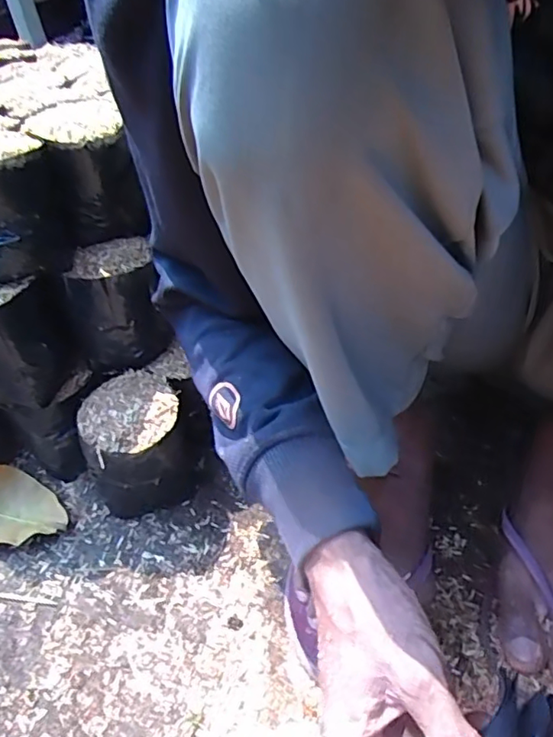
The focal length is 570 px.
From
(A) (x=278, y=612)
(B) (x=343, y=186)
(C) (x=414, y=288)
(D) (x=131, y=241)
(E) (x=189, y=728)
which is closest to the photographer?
(B) (x=343, y=186)

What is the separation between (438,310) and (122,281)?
0.305 m

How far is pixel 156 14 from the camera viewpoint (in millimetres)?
230

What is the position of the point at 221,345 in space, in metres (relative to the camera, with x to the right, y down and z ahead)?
(-0.037, -0.015, 0.387)

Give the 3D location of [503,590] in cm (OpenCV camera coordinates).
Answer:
(18.0, 17.6, 45.2)

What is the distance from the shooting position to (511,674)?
41.9 cm

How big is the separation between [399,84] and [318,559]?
231mm

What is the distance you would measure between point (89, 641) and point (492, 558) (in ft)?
1.155

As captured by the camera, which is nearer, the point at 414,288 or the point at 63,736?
the point at 414,288

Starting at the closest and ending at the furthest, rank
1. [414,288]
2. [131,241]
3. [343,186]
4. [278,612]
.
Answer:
[343,186]
[414,288]
[278,612]
[131,241]

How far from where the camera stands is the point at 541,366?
1.378 ft

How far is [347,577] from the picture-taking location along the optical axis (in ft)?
0.961

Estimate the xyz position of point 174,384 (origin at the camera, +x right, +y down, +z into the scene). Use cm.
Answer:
(-9.6, 1.5, 53.8)

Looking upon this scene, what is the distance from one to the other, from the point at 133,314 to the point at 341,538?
11.80 inches

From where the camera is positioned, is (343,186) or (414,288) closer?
(343,186)

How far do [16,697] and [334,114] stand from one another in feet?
1.524

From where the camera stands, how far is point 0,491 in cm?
55.1

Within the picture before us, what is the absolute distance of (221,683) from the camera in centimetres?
43.1

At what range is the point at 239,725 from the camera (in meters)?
0.409

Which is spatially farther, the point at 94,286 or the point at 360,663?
the point at 94,286

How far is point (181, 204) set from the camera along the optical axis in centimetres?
30.7

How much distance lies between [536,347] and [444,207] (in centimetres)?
23.2

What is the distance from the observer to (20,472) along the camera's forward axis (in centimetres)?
57.5
